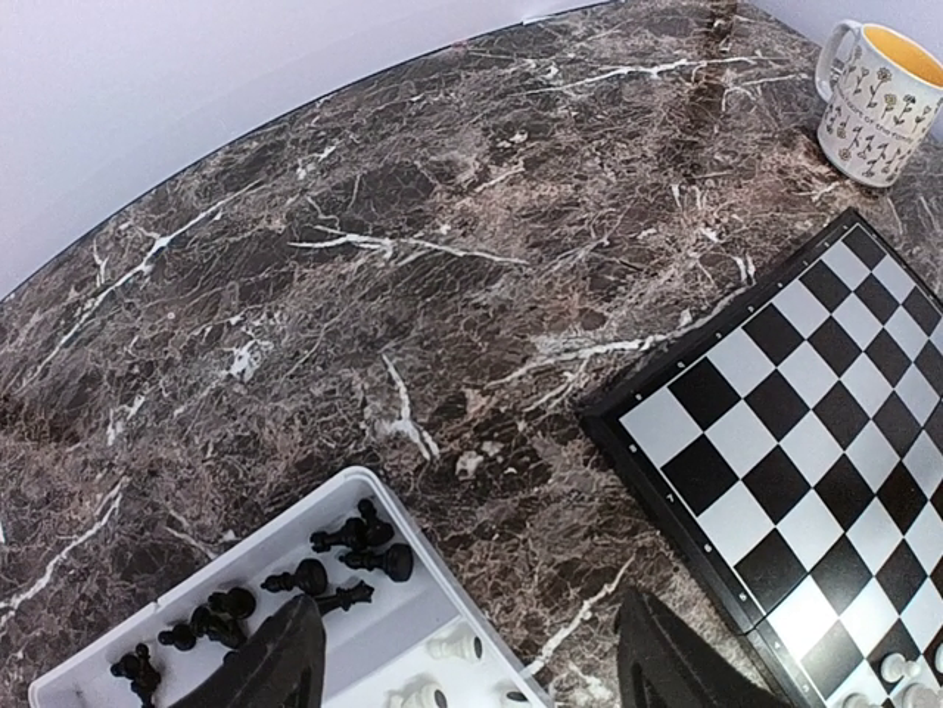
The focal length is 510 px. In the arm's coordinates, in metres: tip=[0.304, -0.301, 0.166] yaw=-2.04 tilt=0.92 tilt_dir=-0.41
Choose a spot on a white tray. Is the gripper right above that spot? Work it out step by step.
White tray: pixel (377, 657)
Spot straight below the gripper: (493, 614)
Error right in the image ≈ -0.057 m
Error up in the image ≈ -0.022 m
Image right, in the arm's axes = (cos(yaw), sin(yaw)) = (cos(-2.04), sin(-2.04)) = (-0.452, -0.892)
Image up, in the arm's axes = (-sin(yaw), cos(yaw)) = (0.892, -0.452)
Move = error right · image right + error up · image up = -0.057 · (-0.452, -0.892) + (-0.022) · (0.892, -0.452) = (0.006, 0.061) m
Target = tip + move = (0.304, -0.301) + (0.006, 0.061) = (0.310, -0.240) m
Distance to move = √(0.006² + 0.061²) = 0.061 m
Lined up (within 0.02 m)? 0.061 ≥ 0.02, so no
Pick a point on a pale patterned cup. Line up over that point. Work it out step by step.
Pale patterned cup: pixel (873, 126)
Spot straight below the gripper: (493, 614)
Error right in the image ≈ 0.315 m
Error up in the image ≈ 0.287 m
Image right, in the arm's axes = (cos(yaw), sin(yaw)) = (cos(-2.04), sin(-2.04)) = (-0.452, -0.892)
Image up, in the arm's axes = (-sin(yaw), cos(yaw)) = (0.892, -0.452)
Move = error right · image right + error up · image up = 0.315 · (-0.452, -0.892) + 0.287 · (0.892, -0.452) = (0.114, -0.411) m
Target = tip + move = (0.304, -0.301) + (0.114, -0.411) = (0.418, -0.712) m
Distance to move = √(0.114² + (-0.411)²) = 0.427 m
Lined up already (within 0.02 m)? 0.427 ≥ 0.02, so no
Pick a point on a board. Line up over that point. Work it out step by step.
Board: pixel (777, 441)
Spot straight below the gripper: (493, 614)
Error right in the image ≈ 0.154 m
Error up in the image ≈ 0.072 m
Image right, in the arm's axes = (cos(yaw), sin(yaw)) = (cos(-2.04), sin(-2.04)) = (-0.452, -0.892)
Image up, in the arm's axes = (-sin(yaw), cos(yaw)) = (0.892, -0.452)
Move = error right · image right + error up · image up = 0.154 · (-0.452, -0.892) + 0.072 · (0.892, -0.452) = (-0.005, -0.170) m
Target = tip + move = (0.304, -0.301) + (-0.005, -0.170) = (0.299, -0.471) m
Distance to move = √((-0.005)² + (-0.170)²) = 0.170 m
Lined up already (within 0.02 m)? 0.170 ≥ 0.02, so no
